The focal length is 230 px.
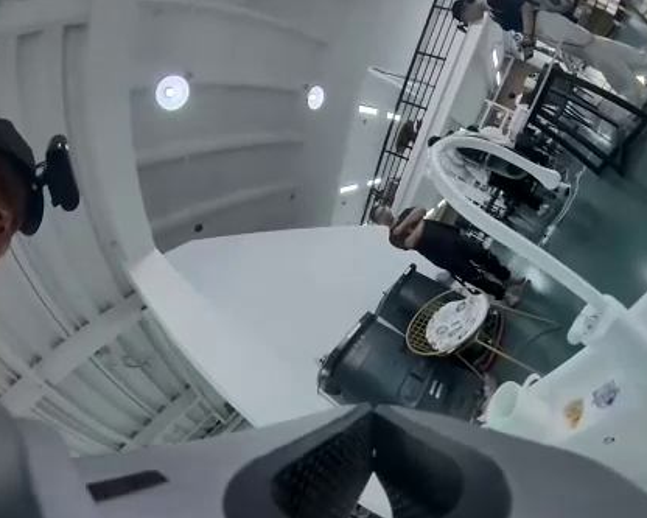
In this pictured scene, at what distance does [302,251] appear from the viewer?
3.225 m

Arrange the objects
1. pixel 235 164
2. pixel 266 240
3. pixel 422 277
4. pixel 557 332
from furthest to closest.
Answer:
1. pixel 235 164
2. pixel 266 240
3. pixel 422 277
4. pixel 557 332

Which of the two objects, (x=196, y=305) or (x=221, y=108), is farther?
(x=221, y=108)

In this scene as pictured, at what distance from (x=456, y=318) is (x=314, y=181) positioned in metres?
6.846

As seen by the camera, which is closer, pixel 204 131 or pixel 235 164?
pixel 204 131

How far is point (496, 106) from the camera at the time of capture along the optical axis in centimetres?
383.8

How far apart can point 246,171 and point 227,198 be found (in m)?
0.806

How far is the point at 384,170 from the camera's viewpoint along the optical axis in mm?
6390

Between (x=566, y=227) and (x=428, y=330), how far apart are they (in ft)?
5.209

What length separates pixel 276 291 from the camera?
2.518m

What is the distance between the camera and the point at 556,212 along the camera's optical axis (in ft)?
5.563

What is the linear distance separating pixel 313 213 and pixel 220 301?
6046 mm

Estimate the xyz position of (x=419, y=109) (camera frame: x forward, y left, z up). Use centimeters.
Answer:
(500.5, -209.5, 368.8)

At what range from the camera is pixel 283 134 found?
20.396 ft

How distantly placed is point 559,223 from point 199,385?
4.213m

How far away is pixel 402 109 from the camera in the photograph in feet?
17.663

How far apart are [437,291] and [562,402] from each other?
5.763 feet

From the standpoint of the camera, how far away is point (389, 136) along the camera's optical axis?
18.999ft

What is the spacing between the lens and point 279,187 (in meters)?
7.014

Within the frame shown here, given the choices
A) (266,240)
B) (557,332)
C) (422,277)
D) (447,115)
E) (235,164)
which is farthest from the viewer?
(235,164)

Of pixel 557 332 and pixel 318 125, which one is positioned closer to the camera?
pixel 557 332

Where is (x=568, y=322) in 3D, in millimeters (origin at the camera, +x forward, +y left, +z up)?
(816, -1317, -308)

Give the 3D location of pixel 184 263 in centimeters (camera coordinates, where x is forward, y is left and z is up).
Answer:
(287.8, 173.7, -1.9)
